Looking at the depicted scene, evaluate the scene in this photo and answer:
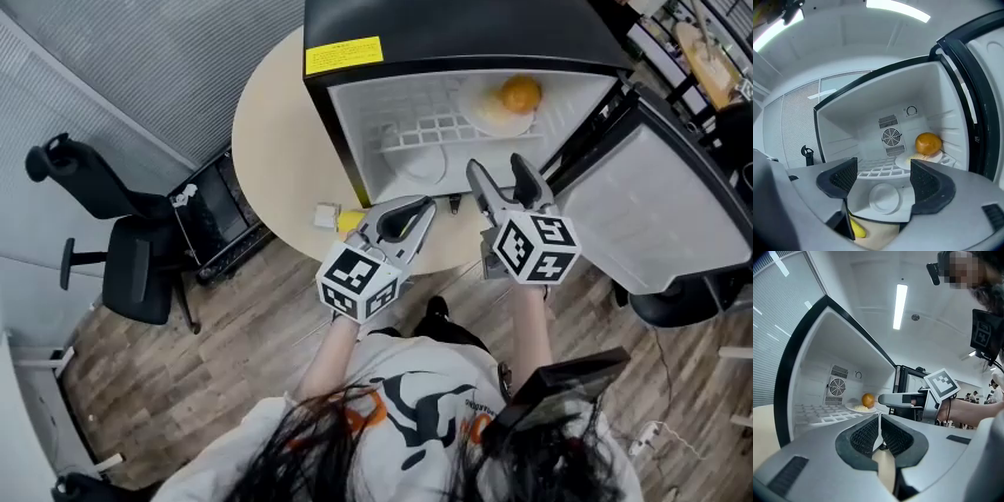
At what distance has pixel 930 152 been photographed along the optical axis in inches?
6.71

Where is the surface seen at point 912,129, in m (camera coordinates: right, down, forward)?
(0.147, 0.019, 0.305)

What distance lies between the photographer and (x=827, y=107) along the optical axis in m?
0.199

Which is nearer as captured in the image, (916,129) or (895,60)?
(916,129)

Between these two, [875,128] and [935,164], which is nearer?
[935,164]

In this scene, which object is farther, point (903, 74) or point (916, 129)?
point (916, 129)

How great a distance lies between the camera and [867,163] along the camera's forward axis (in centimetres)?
30.9

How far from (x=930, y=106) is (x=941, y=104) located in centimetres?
6.0

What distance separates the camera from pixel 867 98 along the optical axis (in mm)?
206

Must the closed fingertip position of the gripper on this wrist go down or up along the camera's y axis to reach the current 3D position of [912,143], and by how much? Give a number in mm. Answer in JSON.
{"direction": "down", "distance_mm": 27}

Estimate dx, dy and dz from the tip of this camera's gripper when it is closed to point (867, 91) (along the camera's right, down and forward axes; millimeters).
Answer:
(-29, -135, 63)

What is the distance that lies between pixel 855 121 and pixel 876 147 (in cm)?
17.2

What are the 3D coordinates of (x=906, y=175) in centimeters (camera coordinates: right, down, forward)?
(6.8, 12.4, 15.7)

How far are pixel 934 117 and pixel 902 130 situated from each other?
14.7 centimetres

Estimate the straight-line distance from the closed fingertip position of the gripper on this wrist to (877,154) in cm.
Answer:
26.9

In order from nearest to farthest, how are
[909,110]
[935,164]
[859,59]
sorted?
[935,164], [909,110], [859,59]

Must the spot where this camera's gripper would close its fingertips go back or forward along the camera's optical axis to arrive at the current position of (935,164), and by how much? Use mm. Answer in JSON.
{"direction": "back", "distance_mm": 50}

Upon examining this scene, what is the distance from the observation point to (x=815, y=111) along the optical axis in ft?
0.691

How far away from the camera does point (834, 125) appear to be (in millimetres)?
260

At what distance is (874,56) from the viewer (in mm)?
1480

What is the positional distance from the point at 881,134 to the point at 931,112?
230 mm

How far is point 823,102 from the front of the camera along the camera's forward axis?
0.194m

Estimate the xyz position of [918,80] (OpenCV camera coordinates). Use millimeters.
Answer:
(100, -113, 153)

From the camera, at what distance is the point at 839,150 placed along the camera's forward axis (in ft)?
0.836

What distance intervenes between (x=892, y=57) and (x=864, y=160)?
95.13 inches

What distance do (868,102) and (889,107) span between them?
126 millimetres

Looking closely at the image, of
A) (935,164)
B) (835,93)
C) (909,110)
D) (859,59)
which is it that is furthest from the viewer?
(859,59)
